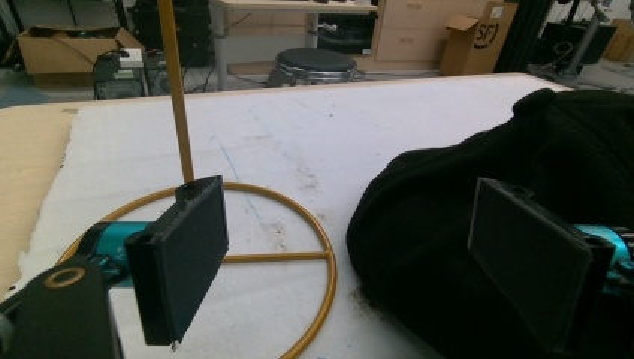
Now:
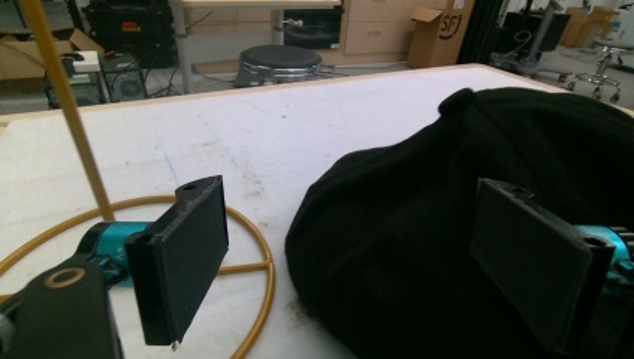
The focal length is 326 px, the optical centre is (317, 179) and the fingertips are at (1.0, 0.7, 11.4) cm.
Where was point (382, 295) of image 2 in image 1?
[463, 285]
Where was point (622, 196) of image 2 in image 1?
out of view
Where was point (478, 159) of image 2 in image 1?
[567, 156]
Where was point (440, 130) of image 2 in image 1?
[516, 129]
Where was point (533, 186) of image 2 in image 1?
[629, 185]
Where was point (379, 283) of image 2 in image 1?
[460, 273]
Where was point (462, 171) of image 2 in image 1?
[548, 168]
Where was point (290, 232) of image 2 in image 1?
[352, 224]
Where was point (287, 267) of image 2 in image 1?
[349, 257]
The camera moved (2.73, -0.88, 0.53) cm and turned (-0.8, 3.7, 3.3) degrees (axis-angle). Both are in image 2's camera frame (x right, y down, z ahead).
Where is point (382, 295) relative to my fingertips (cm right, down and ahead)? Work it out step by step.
Same point in image 1: (463, 285)
Lens distortion: small
With the camera's turn undone = (463, 285) rotated by (0.8, -3.7, -3.3) degrees = (443, 270)
Shift in x = 443 − 382 = 61 px
Pixels from centre = 443 − 317 = 126 px
Depth = (focal length × move right − pixels from centre × move ahead) / shift = (326 × 2.73 − 126 × 0.53) / 61 = (889.98 − 66.78) / 61 = 823.2 / 61 = 13.5 cm
Right of the camera = (x − centre x) × depth / focal length = (382 − 317) × 13.5 / 326 = 2.7 cm
Down from the camera = (y − centre y) × depth / focal length = (295 − 179) × 13.5 / 326 = 4.8 cm
From the fingertips = (right, down, depth) − fingertips = (2.7, 4.8, 13.5) − (1.0, 0.7, 11.4) = (1.7, 4.1, 2.1) cm
Would closing now pinch that exact spot? no
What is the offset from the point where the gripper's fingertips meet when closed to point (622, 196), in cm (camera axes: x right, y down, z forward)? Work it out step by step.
Same point in image 1: out of view, so can't triangulate
Depth by eye ≈ 12.0 cm
Right of the camera ≈ 11.4 cm
Down from the camera ≈ 0.6 cm
From the fingertips = (right, down, depth) − fingertips = (11.4, 0.6, 12.0) − (1.0, 0.7, 11.4) = (10.4, -0.1, 0.6) cm
Would closing now pinch that exact spot? no
